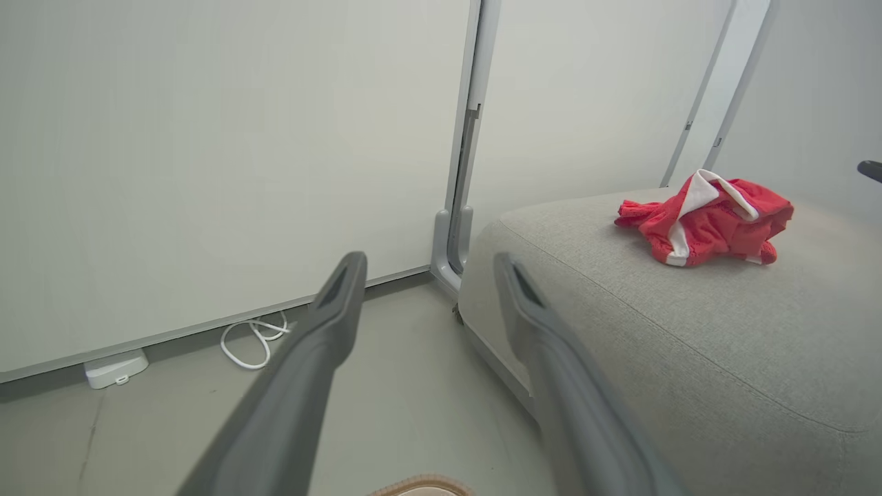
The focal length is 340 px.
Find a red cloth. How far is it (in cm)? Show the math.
Position in the image: (721, 219)
Opposite edges: (702, 169), (705, 260)
Span in the image = sqrt((705 - 702)**2 + (260 - 169)**2) = 91 px
Real span ~ 11.8 cm
Depth = focal length * real span / span in the image = 340 * 11.8 / 91 = 44.1 cm
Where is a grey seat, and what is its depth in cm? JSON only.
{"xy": [733, 343], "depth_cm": 34.1}
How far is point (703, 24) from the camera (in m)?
1.070
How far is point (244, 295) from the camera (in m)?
0.675
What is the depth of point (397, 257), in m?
0.853
